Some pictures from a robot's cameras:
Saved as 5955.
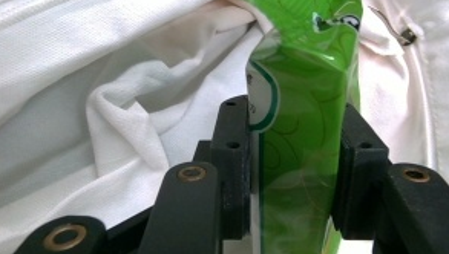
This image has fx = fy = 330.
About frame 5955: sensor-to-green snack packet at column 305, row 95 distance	3 inches.
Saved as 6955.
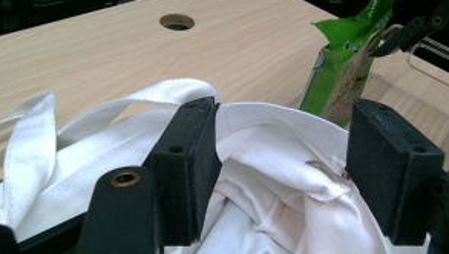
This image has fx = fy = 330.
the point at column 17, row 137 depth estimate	8 inches.
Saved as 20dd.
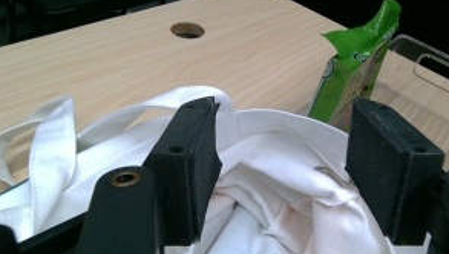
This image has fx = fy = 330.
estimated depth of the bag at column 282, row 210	10 inches.
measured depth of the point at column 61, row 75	16 inches.
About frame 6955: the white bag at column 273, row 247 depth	10 inches.
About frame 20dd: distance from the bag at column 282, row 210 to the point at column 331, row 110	3 inches.
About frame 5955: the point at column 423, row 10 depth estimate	7 inches.
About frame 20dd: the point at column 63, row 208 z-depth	7 inches.
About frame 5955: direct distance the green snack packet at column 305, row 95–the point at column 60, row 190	5 inches.
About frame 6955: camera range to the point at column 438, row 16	8 inches.
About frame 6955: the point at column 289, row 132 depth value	9 inches.
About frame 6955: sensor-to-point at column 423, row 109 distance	16 inches.
